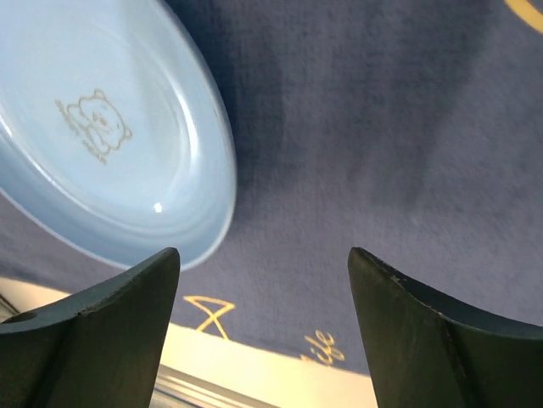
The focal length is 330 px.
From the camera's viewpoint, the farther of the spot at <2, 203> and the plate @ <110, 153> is the spot at <2, 203>.
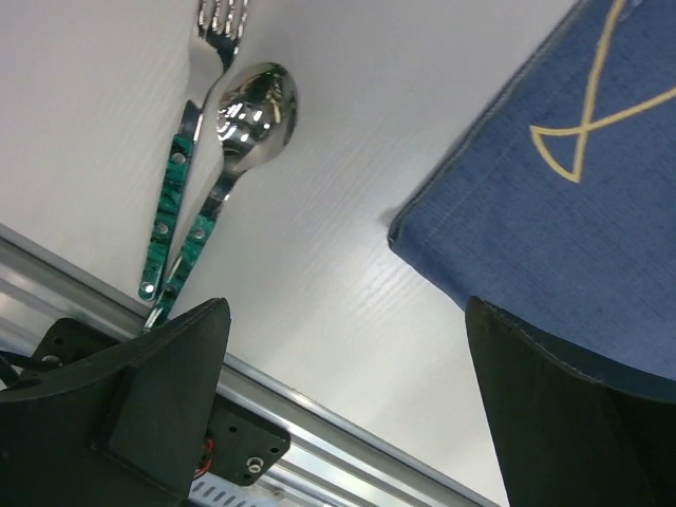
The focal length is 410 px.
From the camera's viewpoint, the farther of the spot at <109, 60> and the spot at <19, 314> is the spot at <19, 314>.
